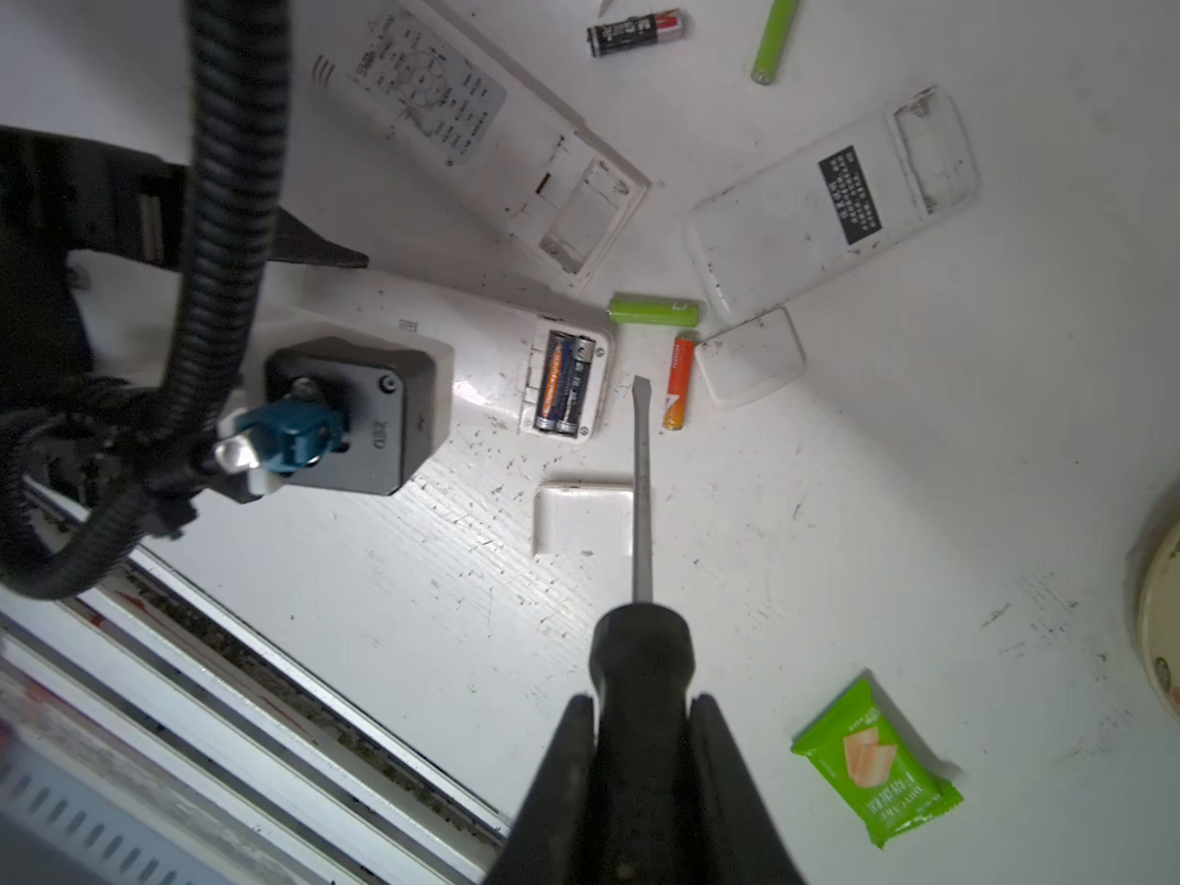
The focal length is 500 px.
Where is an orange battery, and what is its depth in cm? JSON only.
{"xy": [681, 366], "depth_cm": 24.1}
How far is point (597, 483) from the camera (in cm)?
25.5
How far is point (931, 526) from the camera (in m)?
0.265
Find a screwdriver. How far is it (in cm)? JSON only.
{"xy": [641, 821], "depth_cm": 6.3}
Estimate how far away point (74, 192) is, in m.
0.128
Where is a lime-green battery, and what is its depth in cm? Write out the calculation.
Pixel: (647, 311)
Edges: (607, 309), (699, 314)
Size in the image = sqrt((699 - 607)^2 + (314 - 309)^2) = 92 px
Actual size: about 4.4 cm
Depth = focal length * actual size / size in the image = 500 * 4.4 / 92 = 23.9 cm
